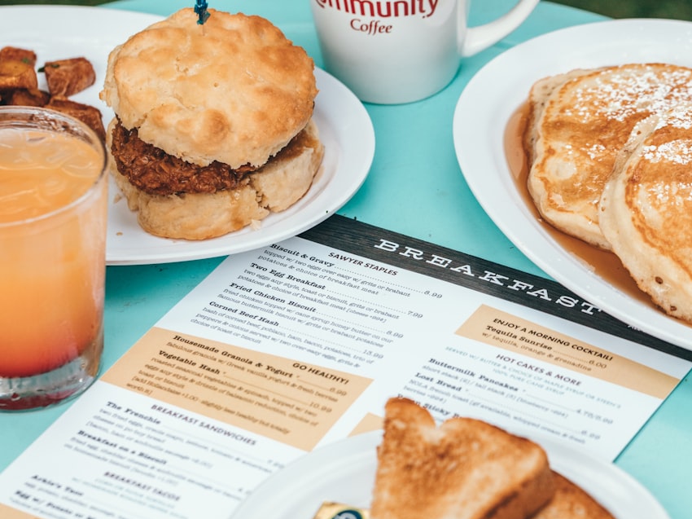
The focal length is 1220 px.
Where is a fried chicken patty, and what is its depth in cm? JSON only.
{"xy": [169, 168], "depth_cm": 58.1}
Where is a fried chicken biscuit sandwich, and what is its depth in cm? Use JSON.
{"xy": [210, 122], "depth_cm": 56.9}
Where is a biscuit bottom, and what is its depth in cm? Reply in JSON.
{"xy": [229, 202], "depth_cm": 59.0}
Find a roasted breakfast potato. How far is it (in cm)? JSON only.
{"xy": [68, 76], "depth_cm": 67.5}
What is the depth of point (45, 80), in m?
0.68
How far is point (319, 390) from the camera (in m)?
0.54
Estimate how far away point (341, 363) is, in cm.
55.3
